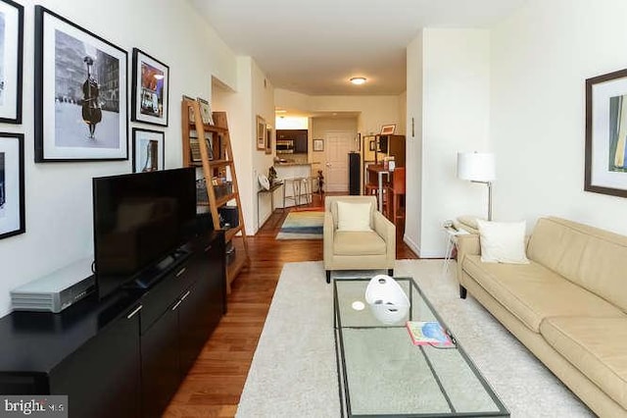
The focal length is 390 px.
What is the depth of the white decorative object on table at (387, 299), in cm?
234.8
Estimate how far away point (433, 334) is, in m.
2.06
